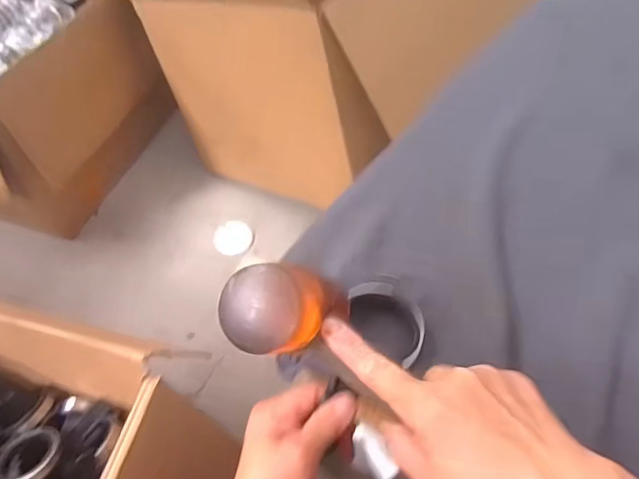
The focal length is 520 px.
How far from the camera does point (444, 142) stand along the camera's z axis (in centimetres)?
52.7

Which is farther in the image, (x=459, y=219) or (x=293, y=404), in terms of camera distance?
(x=459, y=219)

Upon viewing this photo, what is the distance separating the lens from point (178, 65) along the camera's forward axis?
95.7 cm

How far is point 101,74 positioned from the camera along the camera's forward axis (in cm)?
96.4

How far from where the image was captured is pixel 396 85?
70.7 centimetres

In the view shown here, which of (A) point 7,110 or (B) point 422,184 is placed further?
(A) point 7,110

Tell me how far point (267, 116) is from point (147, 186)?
38.8 cm

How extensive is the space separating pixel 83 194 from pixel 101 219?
0.090m

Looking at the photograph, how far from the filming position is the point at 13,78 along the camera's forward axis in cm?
81.3

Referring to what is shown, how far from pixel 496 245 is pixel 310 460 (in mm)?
234

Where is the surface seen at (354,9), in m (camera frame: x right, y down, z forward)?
(0.045, -0.294, 0.659)

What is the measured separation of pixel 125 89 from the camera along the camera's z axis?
1.038m

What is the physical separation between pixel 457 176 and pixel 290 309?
270mm

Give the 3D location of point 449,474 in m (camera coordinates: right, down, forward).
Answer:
(0.064, 0.115, 0.252)

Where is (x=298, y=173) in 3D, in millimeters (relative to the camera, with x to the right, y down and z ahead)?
(-41, -128, 998)

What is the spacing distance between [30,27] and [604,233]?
4.077 ft

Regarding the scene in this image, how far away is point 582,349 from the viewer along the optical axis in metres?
0.390

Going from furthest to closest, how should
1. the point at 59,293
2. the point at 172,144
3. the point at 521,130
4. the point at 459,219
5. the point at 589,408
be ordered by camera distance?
the point at 172,144 → the point at 59,293 → the point at 521,130 → the point at 459,219 → the point at 589,408

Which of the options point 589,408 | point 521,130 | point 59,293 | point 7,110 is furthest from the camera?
point 59,293

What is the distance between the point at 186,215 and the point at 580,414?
3.030 feet

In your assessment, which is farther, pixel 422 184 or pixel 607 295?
pixel 422 184

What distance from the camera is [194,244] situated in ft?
3.513

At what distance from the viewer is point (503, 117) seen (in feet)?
1.804
